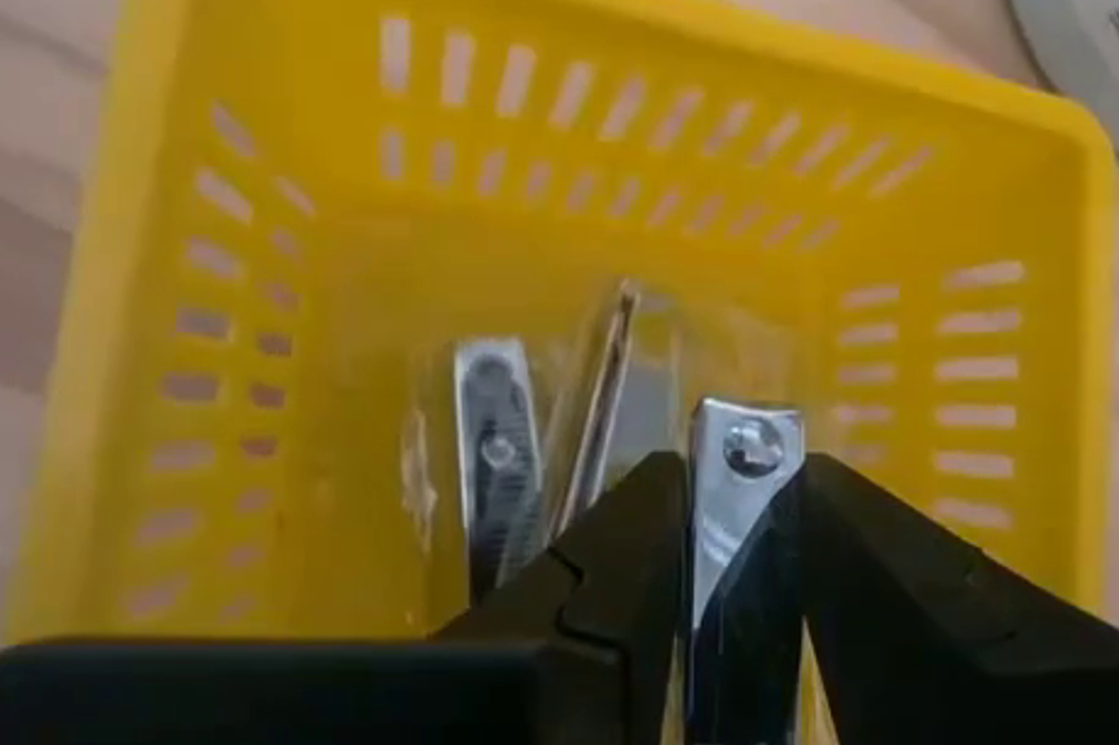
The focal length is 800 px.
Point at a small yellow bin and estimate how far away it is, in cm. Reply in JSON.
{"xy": [269, 194], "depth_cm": 9.9}
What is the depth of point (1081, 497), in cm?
10.0
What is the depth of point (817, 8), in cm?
16.1
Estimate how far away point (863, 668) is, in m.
0.078
